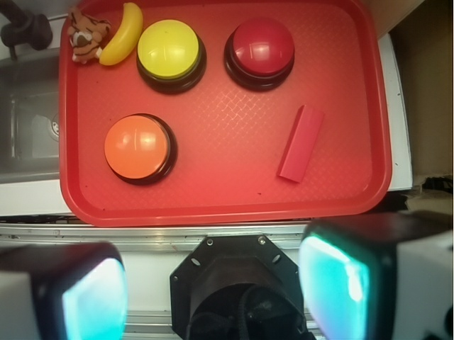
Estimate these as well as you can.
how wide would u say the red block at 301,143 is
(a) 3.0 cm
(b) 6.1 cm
a
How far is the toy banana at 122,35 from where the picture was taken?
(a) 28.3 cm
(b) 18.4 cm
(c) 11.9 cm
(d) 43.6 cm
a
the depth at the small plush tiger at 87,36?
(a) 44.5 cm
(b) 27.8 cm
b
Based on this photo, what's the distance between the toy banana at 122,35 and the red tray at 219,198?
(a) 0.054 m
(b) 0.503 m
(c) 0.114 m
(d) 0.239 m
d
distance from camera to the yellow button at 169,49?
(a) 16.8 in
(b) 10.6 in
b
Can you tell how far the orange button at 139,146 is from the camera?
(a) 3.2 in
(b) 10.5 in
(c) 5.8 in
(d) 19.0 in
b
